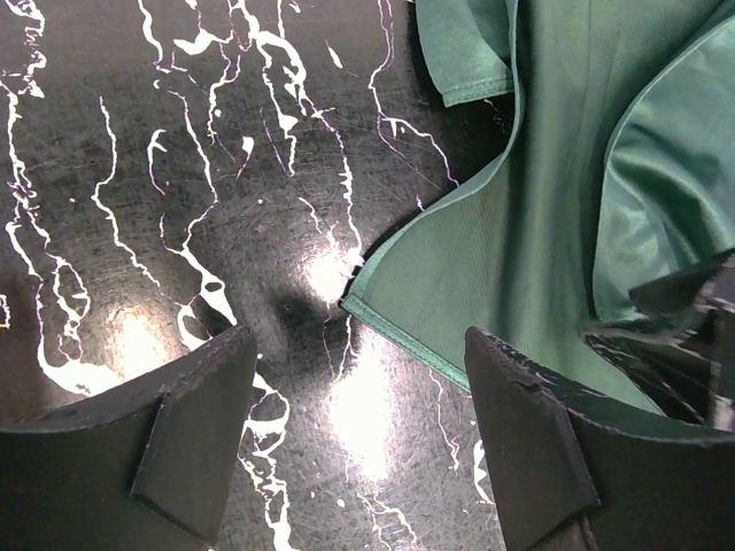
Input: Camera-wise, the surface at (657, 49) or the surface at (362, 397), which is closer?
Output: The surface at (362, 397) is nearer the lens.
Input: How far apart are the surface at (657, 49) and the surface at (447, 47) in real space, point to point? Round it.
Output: Somewhere around 6 inches.
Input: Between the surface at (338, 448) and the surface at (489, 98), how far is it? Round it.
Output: 8 inches
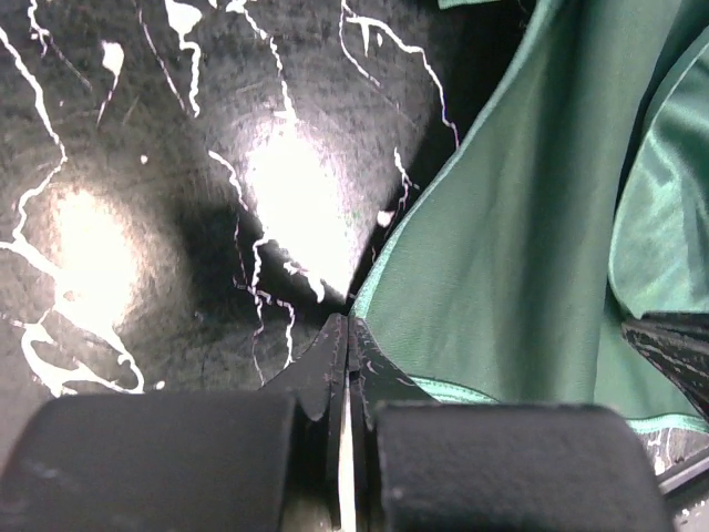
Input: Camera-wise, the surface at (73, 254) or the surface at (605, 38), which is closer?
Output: The surface at (73, 254) is nearer the lens.
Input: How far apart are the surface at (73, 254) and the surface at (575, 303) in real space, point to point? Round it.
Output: Somewhere around 7 inches.
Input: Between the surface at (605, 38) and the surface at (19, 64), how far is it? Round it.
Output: 7 inches
